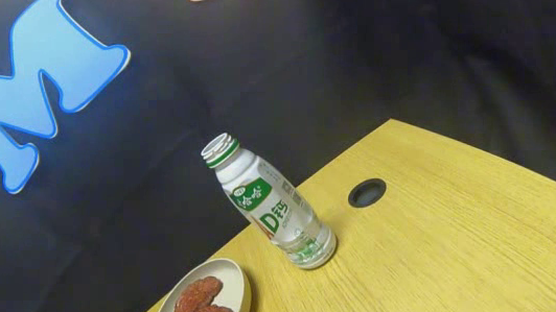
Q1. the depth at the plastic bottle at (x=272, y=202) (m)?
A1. 0.344 m

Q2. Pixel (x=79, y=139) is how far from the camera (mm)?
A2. 528 mm

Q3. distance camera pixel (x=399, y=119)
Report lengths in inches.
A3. 25.3 in

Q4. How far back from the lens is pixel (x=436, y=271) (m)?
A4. 0.270 m

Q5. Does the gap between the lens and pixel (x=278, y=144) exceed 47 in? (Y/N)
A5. N

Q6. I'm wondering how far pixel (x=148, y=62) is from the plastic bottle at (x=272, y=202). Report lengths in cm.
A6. 37.6 cm

